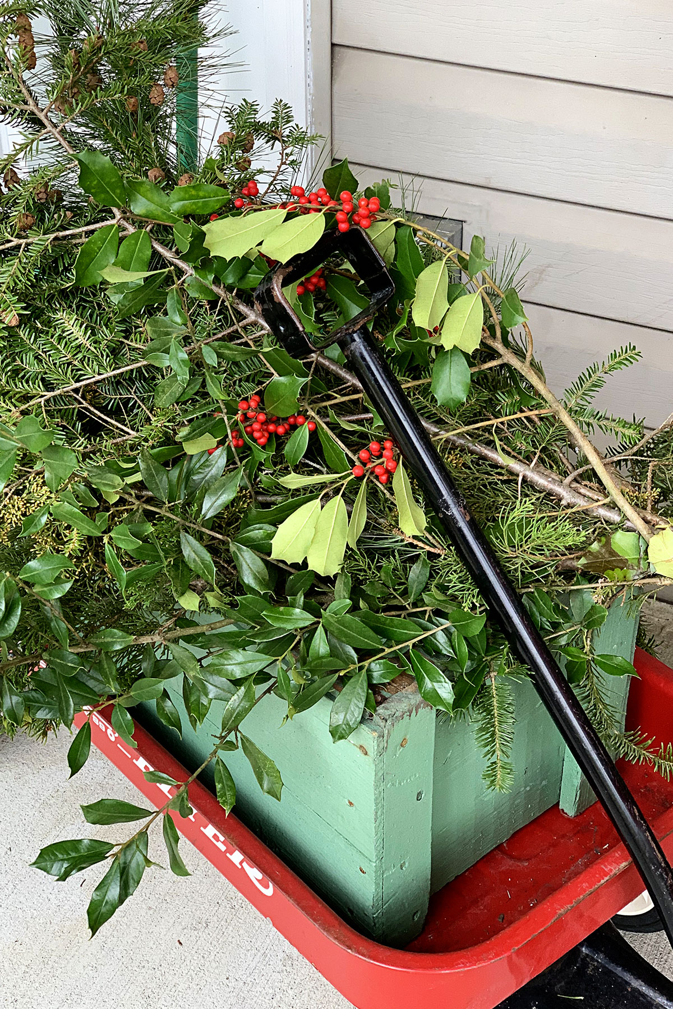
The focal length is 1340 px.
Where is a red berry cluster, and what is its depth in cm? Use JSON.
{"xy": [263, 423], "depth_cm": 117.7}
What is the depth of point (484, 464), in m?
1.228
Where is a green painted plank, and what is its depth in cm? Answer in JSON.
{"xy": [612, 692], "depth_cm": 132.2}
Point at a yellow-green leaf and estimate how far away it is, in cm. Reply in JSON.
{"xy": [240, 232], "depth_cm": 107.5}
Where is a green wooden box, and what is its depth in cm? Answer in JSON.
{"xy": [396, 790], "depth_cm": 114.2}
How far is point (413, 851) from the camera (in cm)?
118.7
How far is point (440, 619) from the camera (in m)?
1.160
